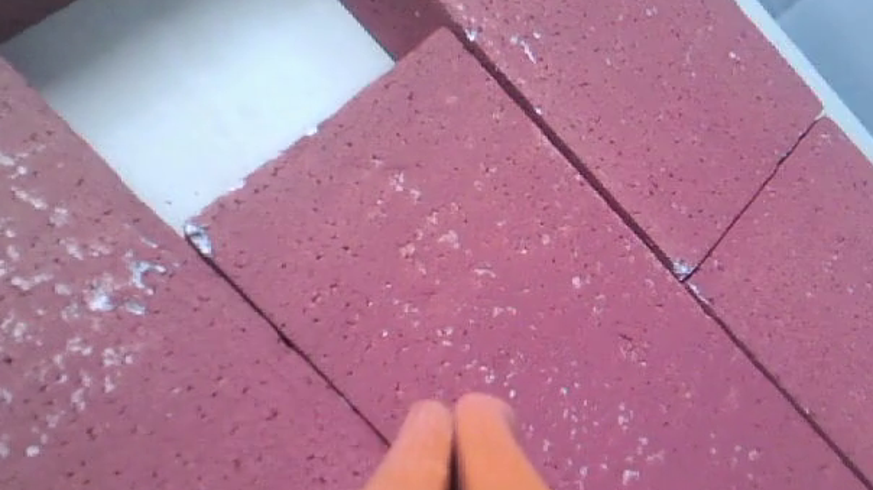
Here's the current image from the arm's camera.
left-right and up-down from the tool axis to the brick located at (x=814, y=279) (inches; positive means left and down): (-5.5, 1.2)
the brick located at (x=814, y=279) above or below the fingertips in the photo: above
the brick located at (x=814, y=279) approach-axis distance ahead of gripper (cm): 15.7
